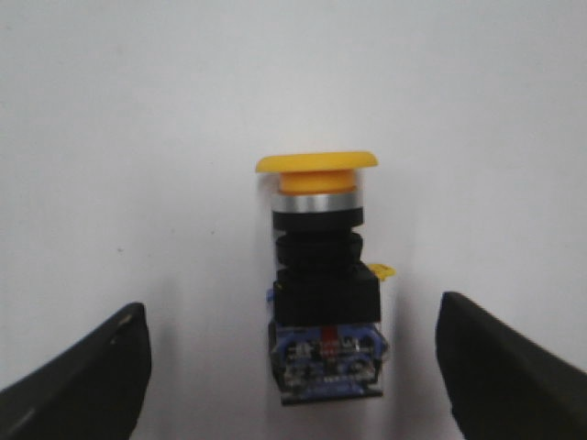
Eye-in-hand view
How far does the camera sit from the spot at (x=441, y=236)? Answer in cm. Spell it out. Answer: Seventeen centimetres.
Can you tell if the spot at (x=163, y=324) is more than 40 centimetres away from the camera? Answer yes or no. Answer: No.
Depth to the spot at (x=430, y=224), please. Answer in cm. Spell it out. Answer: Sixteen centimetres.
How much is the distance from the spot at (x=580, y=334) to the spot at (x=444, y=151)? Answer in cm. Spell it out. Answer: Nine centimetres.
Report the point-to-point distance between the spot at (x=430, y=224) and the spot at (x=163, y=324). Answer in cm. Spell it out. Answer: Ten centimetres.
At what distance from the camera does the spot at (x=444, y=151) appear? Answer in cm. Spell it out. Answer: Sixteen centimetres.
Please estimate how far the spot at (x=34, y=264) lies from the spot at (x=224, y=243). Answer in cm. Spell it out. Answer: Six centimetres.
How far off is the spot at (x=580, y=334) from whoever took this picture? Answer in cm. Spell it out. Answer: Seventeen centimetres.
